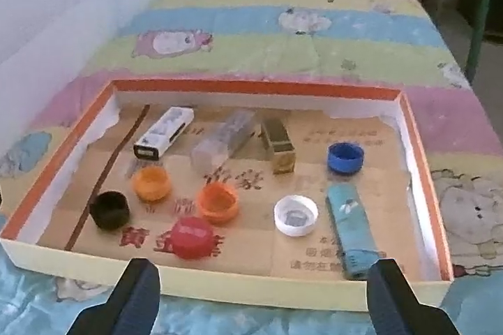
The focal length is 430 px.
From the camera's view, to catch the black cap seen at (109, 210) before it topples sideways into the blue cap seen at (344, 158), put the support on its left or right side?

Right

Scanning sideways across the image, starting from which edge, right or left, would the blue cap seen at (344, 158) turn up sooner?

Right

